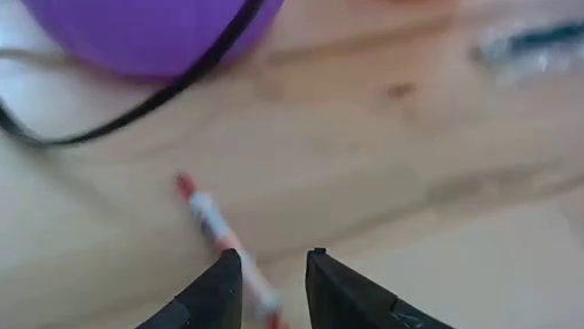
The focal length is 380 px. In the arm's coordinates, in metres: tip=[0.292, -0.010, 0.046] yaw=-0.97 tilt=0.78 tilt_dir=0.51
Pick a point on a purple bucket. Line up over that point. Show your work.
Purple bucket: pixel (139, 31)
Going straight down, the gripper lands at: (252, 301)
Offset right in the image ≈ -0.055 m
Offset up in the image ≈ 0.111 m
Image right, in the arm's axes = (cos(yaw), sin(yaw)) = (cos(-0.97), sin(-0.97)) = (0.565, -0.825)
Image up, in the arm's axes = (-sin(yaw), cos(yaw)) = (0.825, 0.565)
Move = offset right × image right + offset up × image up = -0.055 × (0.565, -0.825) + 0.111 × (0.825, 0.565) = (0.060, 0.108) m
New position = tip + move = (0.292, -0.010) + (0.060, 0.108) = (0.352, 0.098) m
Length of the move = √(0.060² + 0.108²) = 0.124 m
Lined up before moving (within 0.02 m)? 0.124 ≥ 0.02, so no
